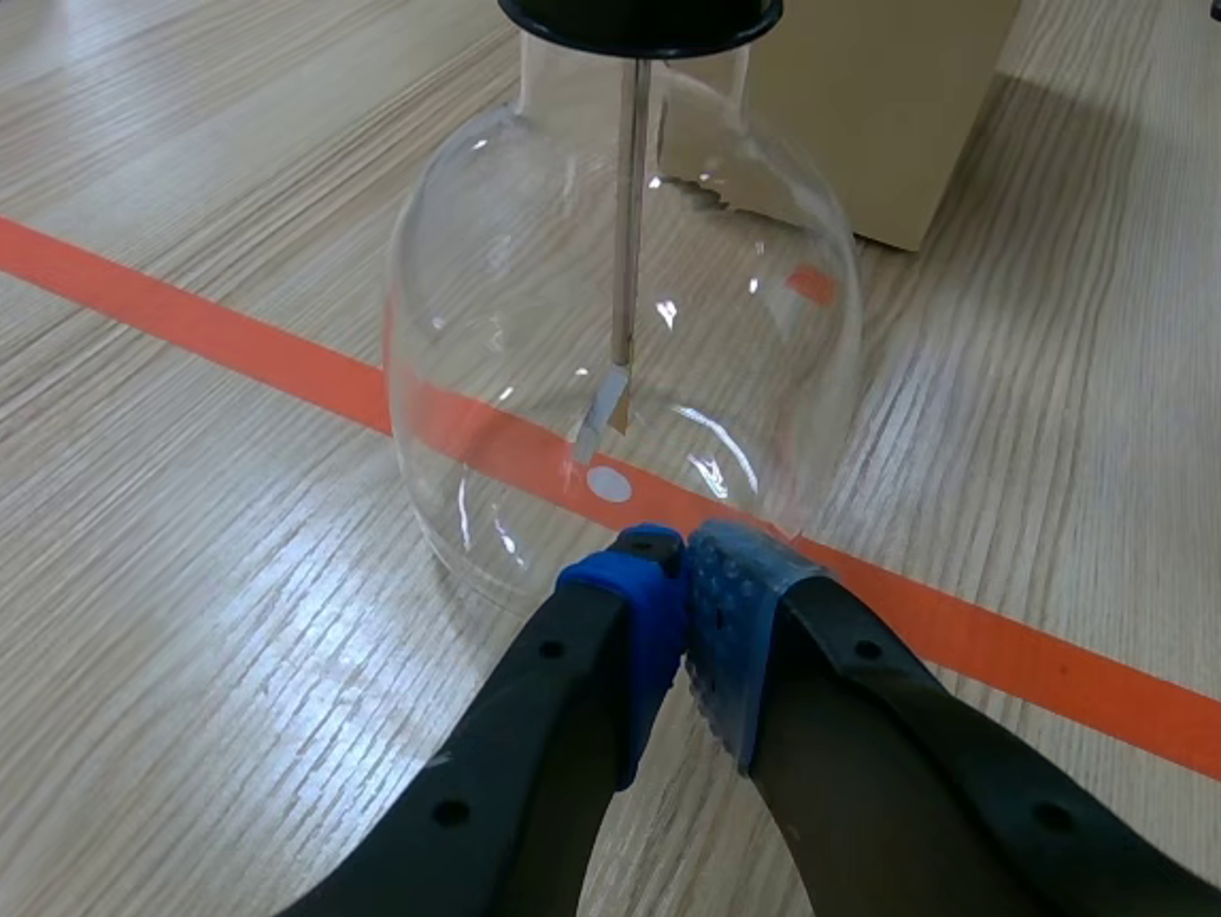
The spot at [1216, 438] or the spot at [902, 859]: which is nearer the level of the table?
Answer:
The spot at [1216, 438].
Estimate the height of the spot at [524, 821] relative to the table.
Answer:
Approximately 94 mm.
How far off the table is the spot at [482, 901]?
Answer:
Approximately 98 mm.
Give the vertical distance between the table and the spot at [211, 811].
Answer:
Approximately 0 mm.
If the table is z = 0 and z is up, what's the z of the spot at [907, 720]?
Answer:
Approximately 90 mm.
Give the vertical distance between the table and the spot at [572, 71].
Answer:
Approximately 110 mm.
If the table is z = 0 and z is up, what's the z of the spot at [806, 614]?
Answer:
Approximately 81 mm.
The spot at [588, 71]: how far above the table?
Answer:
Approximately 110 mm.
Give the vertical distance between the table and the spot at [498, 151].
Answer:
Approximately 95 mm.
